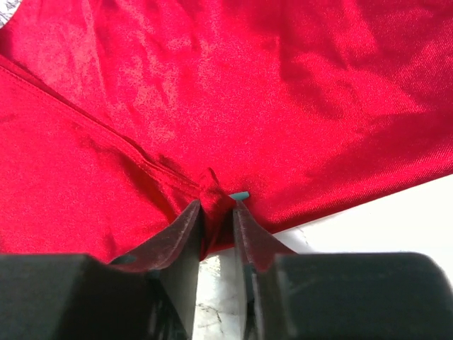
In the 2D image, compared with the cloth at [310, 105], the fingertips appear lower.
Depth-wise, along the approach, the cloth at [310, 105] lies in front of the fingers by 40 millimeters.
